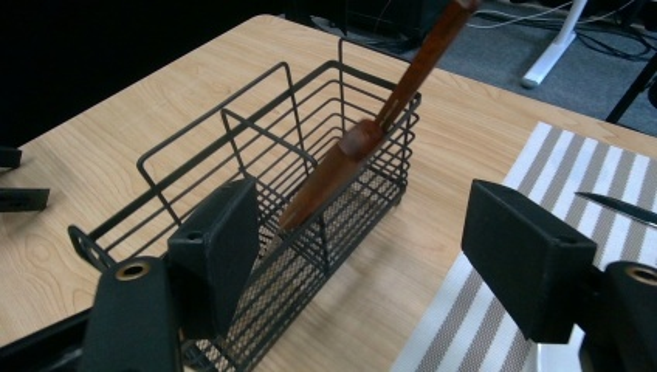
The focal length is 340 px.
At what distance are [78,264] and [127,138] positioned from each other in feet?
0.56

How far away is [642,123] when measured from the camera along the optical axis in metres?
1.25

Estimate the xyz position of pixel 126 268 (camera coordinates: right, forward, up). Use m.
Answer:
(-0.039, 0.065, -0.016)

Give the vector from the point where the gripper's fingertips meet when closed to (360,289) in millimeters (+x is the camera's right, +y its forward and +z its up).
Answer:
(18, 161, -75)

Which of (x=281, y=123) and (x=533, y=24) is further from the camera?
(x=533, y=24)

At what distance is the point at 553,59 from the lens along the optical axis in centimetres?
146.5

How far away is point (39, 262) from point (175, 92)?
0.27 meters

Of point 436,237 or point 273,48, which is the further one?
point 273,48

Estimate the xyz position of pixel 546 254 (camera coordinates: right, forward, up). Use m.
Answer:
(0.045, 0.068, -0.014)

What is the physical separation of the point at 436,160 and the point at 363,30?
151.9 centimetres

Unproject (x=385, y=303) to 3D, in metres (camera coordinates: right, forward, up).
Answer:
(0.046, 0.264, -0.091)

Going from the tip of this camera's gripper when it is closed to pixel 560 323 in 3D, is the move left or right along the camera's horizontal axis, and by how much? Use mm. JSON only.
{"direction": "right", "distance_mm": 41}

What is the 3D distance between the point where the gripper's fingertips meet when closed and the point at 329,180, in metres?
0.01

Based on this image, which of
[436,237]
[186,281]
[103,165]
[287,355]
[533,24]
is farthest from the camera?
[533,24]

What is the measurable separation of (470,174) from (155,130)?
37.3 centimetres

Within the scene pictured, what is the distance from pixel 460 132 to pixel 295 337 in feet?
0.91

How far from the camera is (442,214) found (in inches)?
12.30

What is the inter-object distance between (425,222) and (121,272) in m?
0.28

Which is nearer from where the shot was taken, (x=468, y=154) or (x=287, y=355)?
(x=287, y=355)

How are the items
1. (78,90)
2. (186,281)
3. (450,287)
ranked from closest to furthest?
(186,281)
(450,287)
(78,90)

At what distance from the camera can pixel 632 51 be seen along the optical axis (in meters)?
1.54

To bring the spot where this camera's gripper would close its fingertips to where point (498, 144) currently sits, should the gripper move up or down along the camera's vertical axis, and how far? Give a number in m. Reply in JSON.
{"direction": "up", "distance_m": 0.054}

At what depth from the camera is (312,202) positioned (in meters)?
0.13

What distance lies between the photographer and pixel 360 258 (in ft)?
0.95

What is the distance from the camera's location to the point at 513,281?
79 mm

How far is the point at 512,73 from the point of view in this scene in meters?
1.50

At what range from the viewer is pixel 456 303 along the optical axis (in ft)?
0.85
